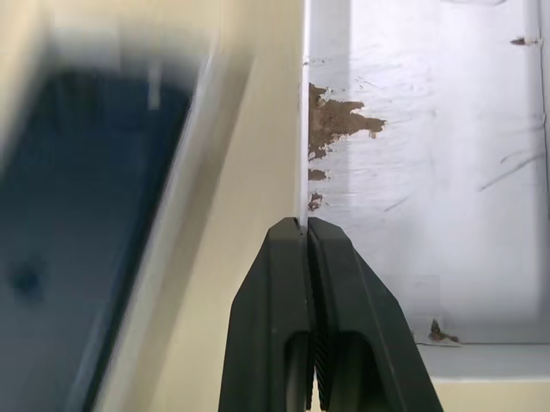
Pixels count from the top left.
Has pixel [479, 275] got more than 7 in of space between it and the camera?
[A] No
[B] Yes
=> [A] No
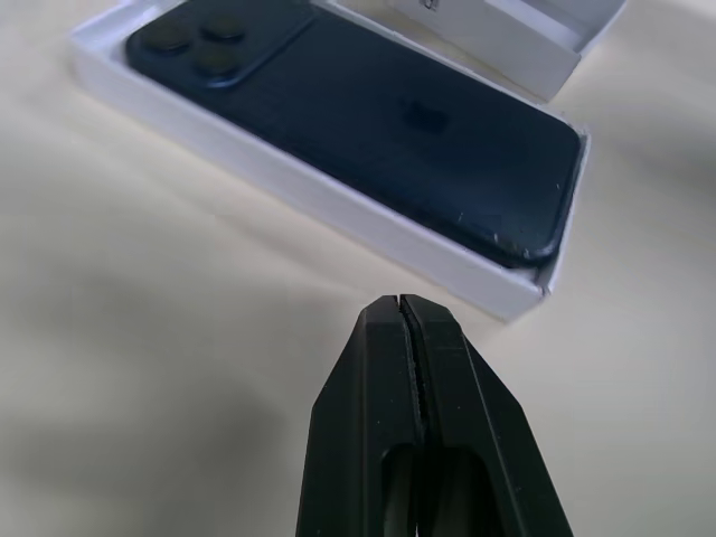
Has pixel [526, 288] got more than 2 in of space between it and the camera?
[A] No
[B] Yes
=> [B] Yes
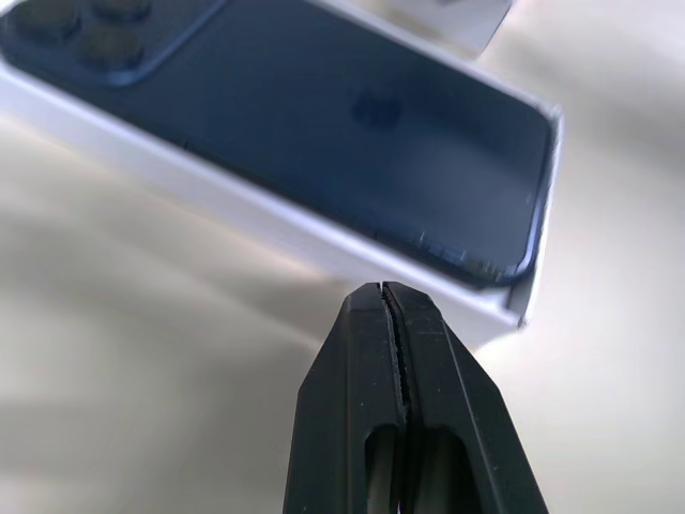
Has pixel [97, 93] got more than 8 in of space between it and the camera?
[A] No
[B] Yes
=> [A] No
